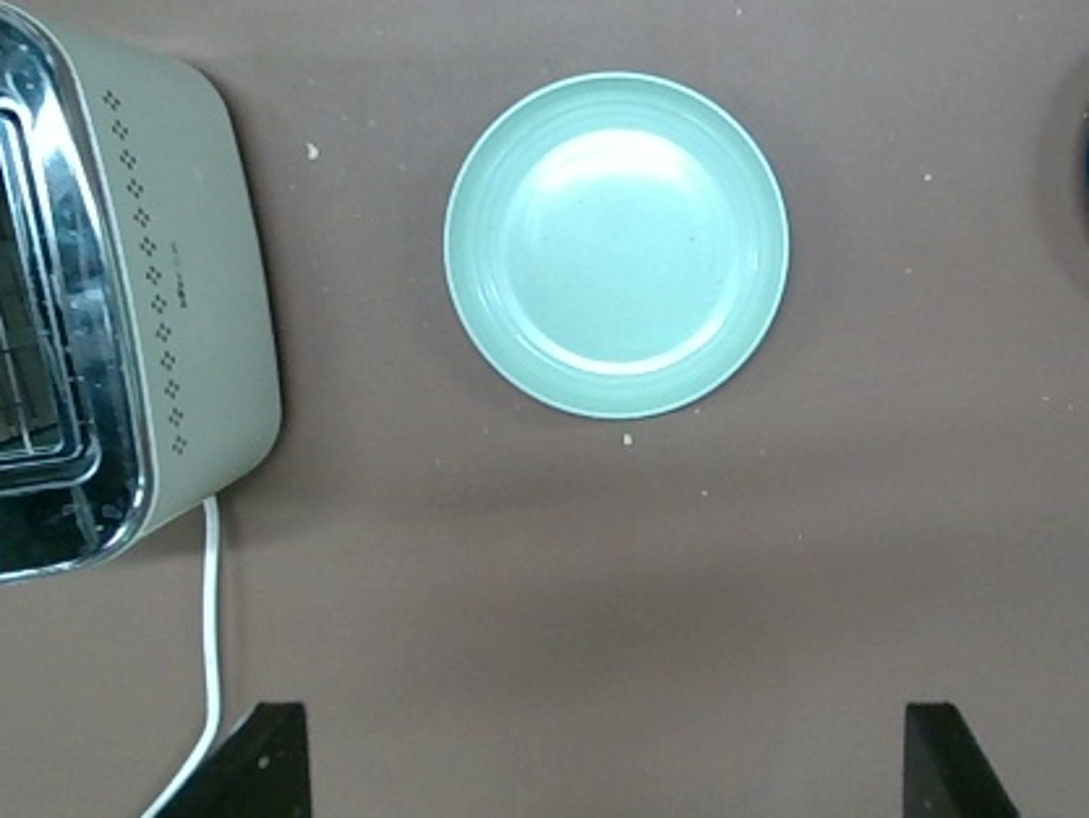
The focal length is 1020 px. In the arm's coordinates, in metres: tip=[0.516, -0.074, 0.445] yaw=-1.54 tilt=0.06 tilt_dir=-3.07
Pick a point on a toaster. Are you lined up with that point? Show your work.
Toaster: pixel (53, 165)
Spot straight below the gripper: (655, 332)
Offset right in the image: about -0.246 m
Offset up in the image: about 0.102 m
Image right, in the arm's axes = (cos(yaw), sin(yaw)) = (cos(-1.54), sin(-1.54)) = (0.031, -1.000)
Image up, in the arm's axes = (-sin(yaw), cos(yaw)) = (1.000, 0.031)
Move = offset right * image right + offset up * image up = -0.246 * (0.031, -1.000) + 0.102 * (1.000, 0.031) = (0.094, 0.249) m
Goal = tip + move = (0.516, -0.074) + (0.094, 0.249) = (0.610, 0.175) m
Distance to move = sqrt(0.094^2 + 0.249^2) = 0.266 m
Lined up (within 0.02 m)? 0.266 >= 0.02, so no
